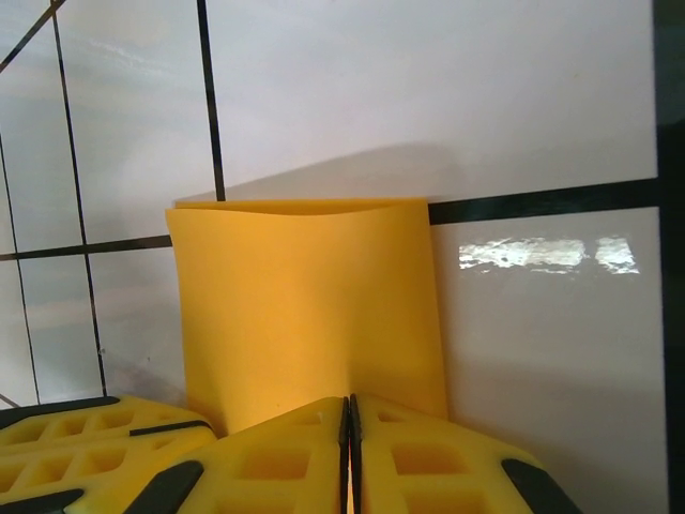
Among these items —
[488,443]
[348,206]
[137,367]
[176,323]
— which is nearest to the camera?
[488,443]

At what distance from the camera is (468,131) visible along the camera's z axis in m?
0.073

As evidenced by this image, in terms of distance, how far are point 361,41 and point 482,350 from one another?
0.064m

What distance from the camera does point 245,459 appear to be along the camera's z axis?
68 millimetres

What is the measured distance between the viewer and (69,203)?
18.7 centimetres

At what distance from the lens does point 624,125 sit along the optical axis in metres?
0.059

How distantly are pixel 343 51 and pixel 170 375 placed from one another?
119 millimetres

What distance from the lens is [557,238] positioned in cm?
6.6

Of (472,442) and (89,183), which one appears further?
(89,183)

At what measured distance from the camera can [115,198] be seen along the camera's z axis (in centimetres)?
15.8

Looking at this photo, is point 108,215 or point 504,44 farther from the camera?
point 108,215

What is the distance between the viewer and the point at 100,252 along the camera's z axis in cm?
17.2

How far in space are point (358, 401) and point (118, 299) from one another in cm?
12.3

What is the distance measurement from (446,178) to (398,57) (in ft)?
0.082

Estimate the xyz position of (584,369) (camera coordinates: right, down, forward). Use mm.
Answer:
(38, 17, 66)

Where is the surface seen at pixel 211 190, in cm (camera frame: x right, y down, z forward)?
(-3.7, -2.0, 12.0)

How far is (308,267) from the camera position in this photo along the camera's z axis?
9.6 cm

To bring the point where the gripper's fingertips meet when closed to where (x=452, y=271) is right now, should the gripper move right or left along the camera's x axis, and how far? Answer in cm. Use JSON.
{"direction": "right", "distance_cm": 1.8}

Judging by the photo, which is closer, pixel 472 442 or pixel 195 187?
pixel 472 442

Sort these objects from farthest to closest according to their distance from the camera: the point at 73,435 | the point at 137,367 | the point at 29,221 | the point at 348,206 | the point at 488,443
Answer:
1. the point at 29,221
2. the point at 137,367
3. the point at 73,435
4. the point at 348,206
5. the point at 488,443

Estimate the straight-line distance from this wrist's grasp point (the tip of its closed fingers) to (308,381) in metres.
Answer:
0.015

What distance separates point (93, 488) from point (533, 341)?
0.105 m

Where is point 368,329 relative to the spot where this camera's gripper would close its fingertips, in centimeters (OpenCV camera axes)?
(0.4, -2.0, -0.4)

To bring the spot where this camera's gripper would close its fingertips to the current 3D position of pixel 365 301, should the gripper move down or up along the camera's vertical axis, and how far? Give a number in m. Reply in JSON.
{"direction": "up", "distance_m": 0.026}

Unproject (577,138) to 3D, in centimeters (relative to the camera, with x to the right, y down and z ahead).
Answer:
(3.5, -1.8, 6.3)

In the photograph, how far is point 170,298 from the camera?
0.141m

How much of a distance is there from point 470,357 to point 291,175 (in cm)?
5.7
